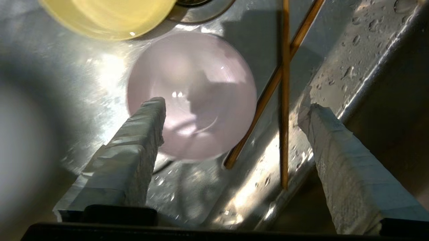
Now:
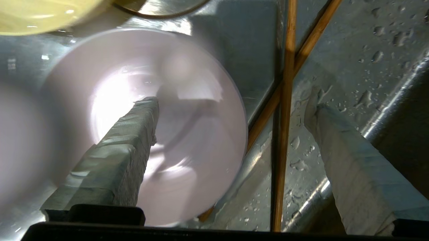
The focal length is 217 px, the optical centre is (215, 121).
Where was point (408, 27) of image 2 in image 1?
[380, 16]
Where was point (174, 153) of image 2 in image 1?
[207, 117]
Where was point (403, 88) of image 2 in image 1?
[379, 63]
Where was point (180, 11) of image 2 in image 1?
[208, 18]
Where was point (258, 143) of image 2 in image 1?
[267, 109]
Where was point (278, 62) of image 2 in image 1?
[279, 48]
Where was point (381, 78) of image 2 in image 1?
[361, 56]
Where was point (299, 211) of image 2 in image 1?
[302, 163]
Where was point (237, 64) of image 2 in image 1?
[249, 52]
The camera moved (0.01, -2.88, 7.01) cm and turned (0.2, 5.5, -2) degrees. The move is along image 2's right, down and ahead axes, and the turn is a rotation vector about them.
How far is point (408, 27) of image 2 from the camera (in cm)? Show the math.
Same point in image 1: (380, 16)
Lens distortion: small
Without the rotation = (380, 16) rotated by (-0.2, -5.5, 2) degrees = (352, 29)
Disparity in x = 352 - 408 = -56 px
Pixels from centre = 352 - 215 = 137 px
Depth = (focal length * move right - pixels from centre * move ahead) / disparity = (217 * 0.01 - 137 * 7.01) / (-56) = (2.17 - 960.37) / (-56) = -958.2 / (-56) = 17.1 cm
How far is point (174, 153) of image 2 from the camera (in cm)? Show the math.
Same point in image 1: (207, 117)
Lens distortion: small
Without the rotation = (207, 117) rotated by (-0.2, -5.5, 2) degrees = (186, 117)
Disparity in y = 117 - 153 = -36 px
Pixels from centre = 117 - 121 = -4 px
Depth = (focal length * move down - pixels from centre * move ahead) / disparity = (217 * (-2.88) - (-4) * 7.01) / (-36) = (-624.96 - (-28.04)) / (-36) = -596.92 / (-36) = 16.6 cm
